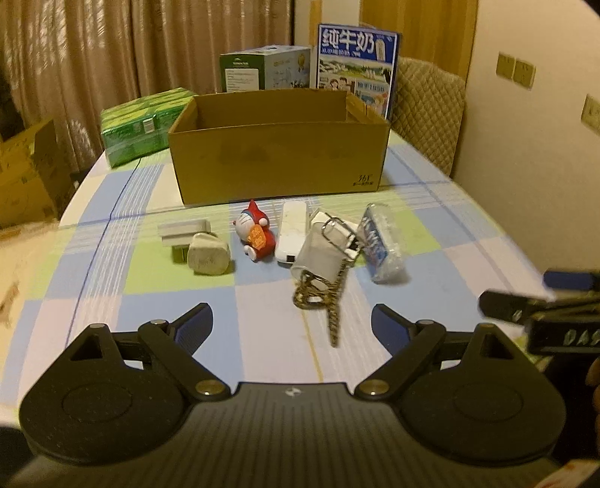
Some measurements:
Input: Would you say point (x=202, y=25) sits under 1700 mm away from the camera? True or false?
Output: True
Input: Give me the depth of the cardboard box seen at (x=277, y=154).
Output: Roughly 39.5 cm from the viewpoint.
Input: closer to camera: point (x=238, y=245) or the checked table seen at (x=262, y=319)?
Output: Should be the checked table seen at (x=262, y=319).
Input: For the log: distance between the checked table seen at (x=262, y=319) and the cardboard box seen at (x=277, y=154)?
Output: My estimate is 23.5 cm.
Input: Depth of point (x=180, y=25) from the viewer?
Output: 109.5 cm from the camera.
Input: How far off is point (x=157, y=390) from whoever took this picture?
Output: Depth: 5.4 cm.
